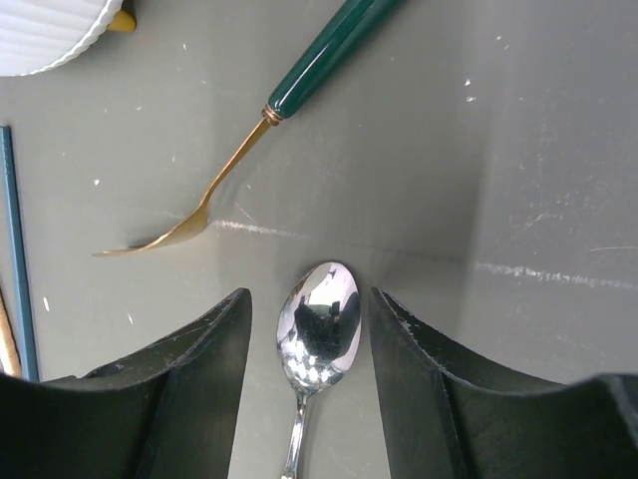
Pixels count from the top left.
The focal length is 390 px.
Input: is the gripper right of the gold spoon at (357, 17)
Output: No
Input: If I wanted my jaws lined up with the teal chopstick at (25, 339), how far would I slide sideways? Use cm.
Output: For the teal chopstick at (25, 339): 17.3 cm to the left.
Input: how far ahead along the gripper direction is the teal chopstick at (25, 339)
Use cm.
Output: Looks like 2.5 cm.
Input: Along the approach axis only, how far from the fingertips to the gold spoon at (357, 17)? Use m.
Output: Still 0.052 m.
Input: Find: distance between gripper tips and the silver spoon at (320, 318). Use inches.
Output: The gap is 0.4 in.
